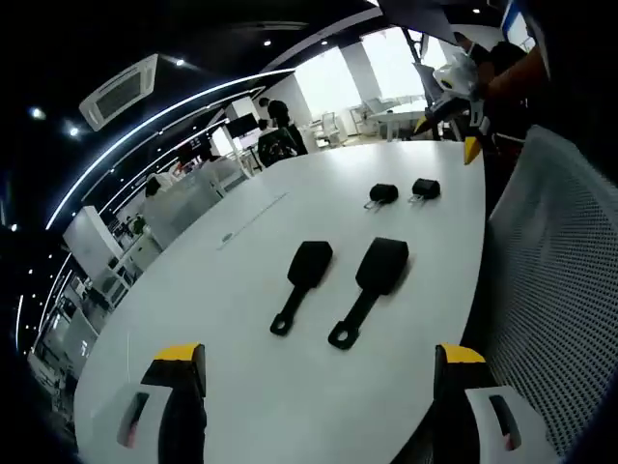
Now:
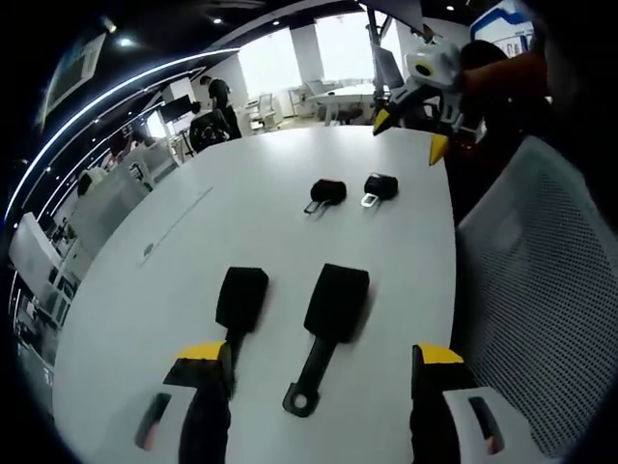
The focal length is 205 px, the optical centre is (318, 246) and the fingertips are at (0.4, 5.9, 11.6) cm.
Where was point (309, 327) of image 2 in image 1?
[359, 281]
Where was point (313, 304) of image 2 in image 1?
[363, 265]
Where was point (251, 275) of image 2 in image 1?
[319, 246]
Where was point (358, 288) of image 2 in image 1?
[399, 255]
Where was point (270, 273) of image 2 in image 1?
[334, 249]
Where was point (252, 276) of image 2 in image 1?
[320, 247]
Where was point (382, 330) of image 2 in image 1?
[417, 290]
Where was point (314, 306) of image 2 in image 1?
[364, 266]
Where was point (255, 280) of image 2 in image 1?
[322, 250]
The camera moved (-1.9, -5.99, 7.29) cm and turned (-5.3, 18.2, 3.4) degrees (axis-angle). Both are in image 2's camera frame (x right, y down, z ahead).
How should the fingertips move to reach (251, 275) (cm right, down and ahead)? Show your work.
Match in image 1: (319, 246)
Lens distortion: small
Corrected for the turn = (319, 246) rotated by (5.3, -18.2, -3.4) degrees = (251, 228)
Disparity in y = 228 − 275 = -47 px
Pixels from centre = 228 − 246 = -18 px
Depth = (focal length × move down − pixels from centre × move ahead) / disparity = (205 × (-5.99) − (-18) × 7.29) / (-47) = (-1227.95 − (-131.22)) / (-47) = -1096.73 / (-47) = 23.3 cm
Right of the camera ≈ -8.1 cm
Down from the camera ≈ 3.5 cm
Offset = (right, down, depth) − fingertips = (-8.1, 3.5, 23.3) − (0.4, 5.9, 11.6) = (-8.5, -2.4, 11.7) cm
Would the fingertips close on that exact spot? no
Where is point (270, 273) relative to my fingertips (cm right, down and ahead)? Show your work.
Match in image 1: (334, 249)
Lens distortion: small
Corrected for the turn = (334, 249) rotated by (5.3, -18.2, -3.4) degrees = (267, 231)
Disparity in y = 231 − 273 = -42 px
Pixels from centre = 231 − 246 = -15 px
Depth = (focal length × move down − pixels from centre × move ahead) / disparity = (205 × (-5.99) − (-15) × 7.29) / (-42) = (-1227.95 − (-109.35)) / (-42) = -1118.6 / (-42) = 26.6 cm
Right of the camera ≈ -6.4 cm
Down from the camera ≈ 3.6 cm
Offset = (right, down, depth) − fingertips = (-6.4, 3.6, 26.6) − (0.4, 5.9, 11.6) = (-6.8, -2.3, 15.0) cm
Would the fingertips close on that exact spot? no
